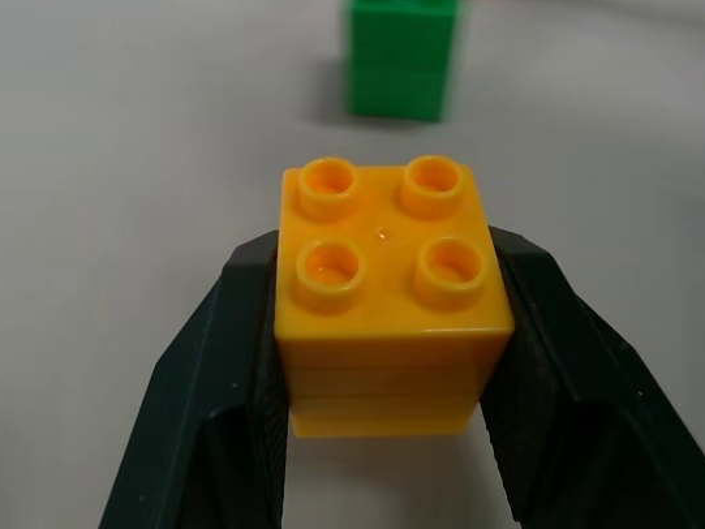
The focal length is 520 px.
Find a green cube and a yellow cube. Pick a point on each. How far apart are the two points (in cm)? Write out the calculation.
Green cube: pixel (404, 28), depth ≈ 13.5 cm
Yellow cube: pixel (392, 296), depth ≈ 7.0 cm
Offset in the image plane ≈ 6.2 cm
Depth offset = 13.5 - 7.0 = 6.5 cm
Straight-line distance = √(offset in the image plane² + depth offset²) = √(6.2² + 6.5²) = 9.0 cm
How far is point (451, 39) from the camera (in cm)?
13.6
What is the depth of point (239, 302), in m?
0.071
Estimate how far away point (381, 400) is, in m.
0.081
